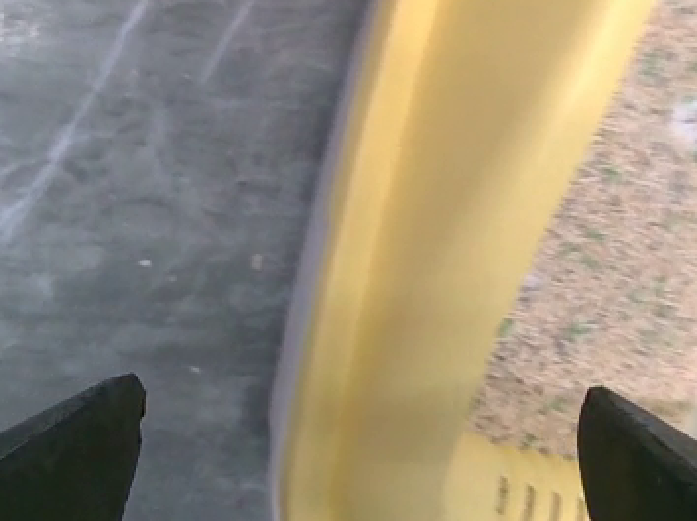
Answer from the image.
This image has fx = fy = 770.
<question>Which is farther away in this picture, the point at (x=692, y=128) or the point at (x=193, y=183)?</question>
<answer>The point at (x=692, y=128) lies farther out.</answer>
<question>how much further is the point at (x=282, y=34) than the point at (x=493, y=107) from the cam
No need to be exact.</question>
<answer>Approximately 10 cm.</answer>
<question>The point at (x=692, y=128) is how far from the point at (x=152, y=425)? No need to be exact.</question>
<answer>~28 cm</answer>
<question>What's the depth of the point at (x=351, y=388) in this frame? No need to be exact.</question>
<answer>Its depth is about 21 cm.</answer>
